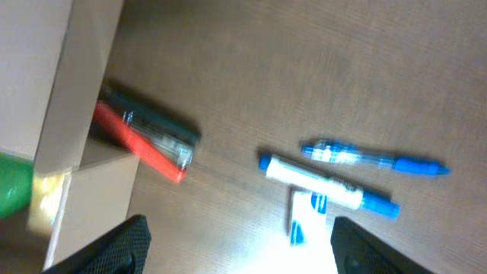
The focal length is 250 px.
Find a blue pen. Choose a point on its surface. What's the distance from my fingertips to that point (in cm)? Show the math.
Where the fingertips would meet: at (240, 227), depth ≈ 9.5 cm
Blue pen: at (332, 151), depth ≈ 23.4 cm
Ahead = object depth - fingertip depth = 23.4 - 9.5 = 13.9 cm
Right of the fingertips ≈ 8.6 cm
Down from the fingertips ≈ -2.0 cm
Distance = √(ahead² + right² + down²) = √(13.9² + 8.6² + (-2.0)²) = 16.5 cm
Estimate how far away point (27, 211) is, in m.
0.250
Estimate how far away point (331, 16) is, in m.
0.232
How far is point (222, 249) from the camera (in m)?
0.250
